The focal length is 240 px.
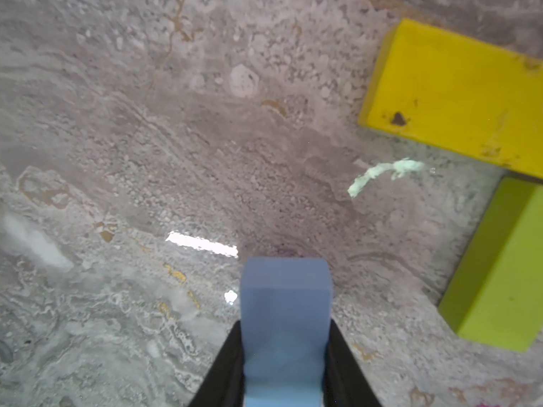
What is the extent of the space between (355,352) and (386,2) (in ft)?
0.445

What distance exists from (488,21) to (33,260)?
0.201 meters

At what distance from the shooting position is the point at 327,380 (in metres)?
0.081

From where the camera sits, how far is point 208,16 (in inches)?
3.16

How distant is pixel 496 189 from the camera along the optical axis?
89mm

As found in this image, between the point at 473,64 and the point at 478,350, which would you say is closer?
the point at 473,64

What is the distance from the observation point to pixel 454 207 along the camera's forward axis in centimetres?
9.2

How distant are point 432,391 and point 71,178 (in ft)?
0.633

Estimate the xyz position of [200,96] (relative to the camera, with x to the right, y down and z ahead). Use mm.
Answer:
(-26, -37, 88)

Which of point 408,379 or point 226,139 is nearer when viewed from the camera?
point 226,139

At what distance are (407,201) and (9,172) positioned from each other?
0.163 meters

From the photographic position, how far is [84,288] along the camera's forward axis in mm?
118

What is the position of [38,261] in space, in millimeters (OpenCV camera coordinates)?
(-107, 25, 116)

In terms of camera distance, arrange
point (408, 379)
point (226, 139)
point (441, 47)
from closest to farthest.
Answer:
1. point (441, 47)
2. point (226, 139)
3. point (408, 379)

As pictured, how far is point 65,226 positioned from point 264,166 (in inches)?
3.59

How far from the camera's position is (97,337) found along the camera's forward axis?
12.8cm

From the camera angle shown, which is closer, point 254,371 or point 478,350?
point 254,371

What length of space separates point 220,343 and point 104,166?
0.092 metres

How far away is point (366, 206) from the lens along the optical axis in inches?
3.74

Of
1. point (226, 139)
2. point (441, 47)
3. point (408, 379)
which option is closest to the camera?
point (441, 47)

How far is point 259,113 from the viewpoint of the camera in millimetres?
88

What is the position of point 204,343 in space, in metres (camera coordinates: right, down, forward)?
(-0.033, 0.065, 0.123)

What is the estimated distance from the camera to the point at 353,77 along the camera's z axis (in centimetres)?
8.2
